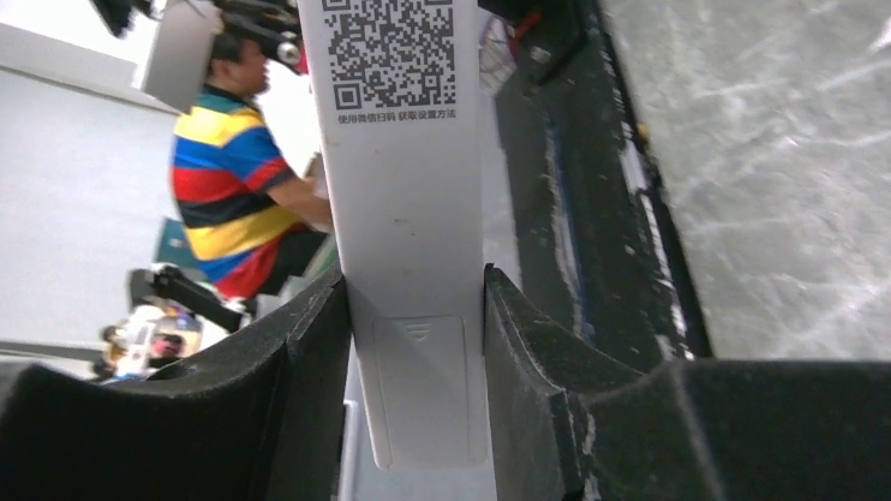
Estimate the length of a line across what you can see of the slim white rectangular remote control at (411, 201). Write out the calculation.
Actual size ≈ 3.3 cm
Endpoints: (332, 207), (479, 196)
Apparent size = √((479 − 332)² + (207 − 196)²) = 147 px
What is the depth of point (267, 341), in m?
0.088
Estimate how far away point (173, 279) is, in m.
1.258
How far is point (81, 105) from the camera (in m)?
3.008
